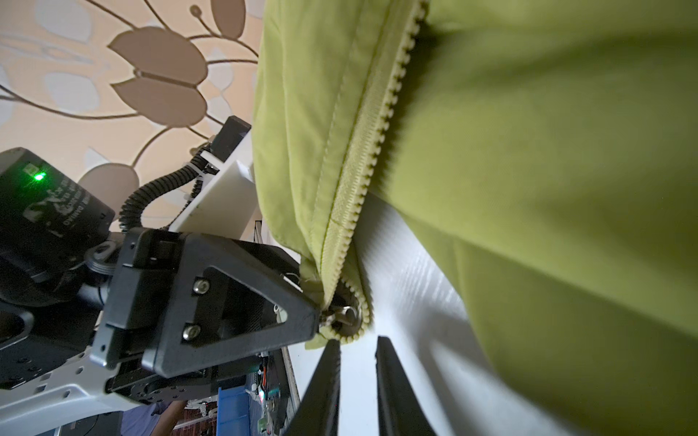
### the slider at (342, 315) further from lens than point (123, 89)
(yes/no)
no

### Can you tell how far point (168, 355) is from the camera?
12.8 centimetres

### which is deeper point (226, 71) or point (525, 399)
point (226, 71)

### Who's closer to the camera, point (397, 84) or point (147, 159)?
point (397, 84)

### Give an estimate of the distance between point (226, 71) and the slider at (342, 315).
52.8 centimetres

